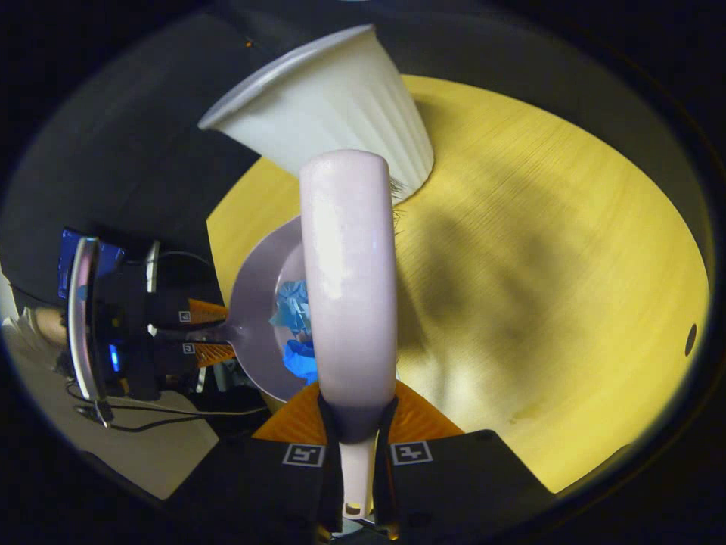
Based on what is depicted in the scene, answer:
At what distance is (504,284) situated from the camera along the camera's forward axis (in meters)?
0.239

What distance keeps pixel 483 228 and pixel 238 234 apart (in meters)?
0.504

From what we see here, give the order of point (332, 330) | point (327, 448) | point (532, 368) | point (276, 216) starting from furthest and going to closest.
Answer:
point (276, 216)
point (532, 368)
point (332, 330)
point (327, 448)

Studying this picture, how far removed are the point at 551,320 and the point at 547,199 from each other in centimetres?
15.9

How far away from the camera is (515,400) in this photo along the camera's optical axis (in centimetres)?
20.0

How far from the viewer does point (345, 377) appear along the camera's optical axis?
0.095 meters

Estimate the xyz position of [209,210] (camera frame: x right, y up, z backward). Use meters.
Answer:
(-0.624, 0.298, -0.824)

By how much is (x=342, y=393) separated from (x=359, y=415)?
18 millimetres

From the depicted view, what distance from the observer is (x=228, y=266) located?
1.708ft

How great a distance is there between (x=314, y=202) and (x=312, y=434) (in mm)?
104

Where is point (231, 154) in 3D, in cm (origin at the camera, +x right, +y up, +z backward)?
(-41.1, 43.3, -60.2)

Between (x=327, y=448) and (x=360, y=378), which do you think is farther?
(x=360, y=378)

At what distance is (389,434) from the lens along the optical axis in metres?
0.076

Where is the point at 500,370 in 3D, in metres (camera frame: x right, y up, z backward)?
(0.155, -0.121, -0.218)

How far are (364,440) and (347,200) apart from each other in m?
0.132

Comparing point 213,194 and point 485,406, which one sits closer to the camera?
point 485,406

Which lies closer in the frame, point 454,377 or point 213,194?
point 454,377

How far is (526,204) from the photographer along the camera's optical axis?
231 millimetres

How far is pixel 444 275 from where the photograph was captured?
0.892 ft

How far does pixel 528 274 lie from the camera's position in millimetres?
228

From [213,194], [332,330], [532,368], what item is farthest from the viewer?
[213,194]

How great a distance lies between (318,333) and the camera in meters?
0.096

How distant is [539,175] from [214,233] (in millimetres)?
739
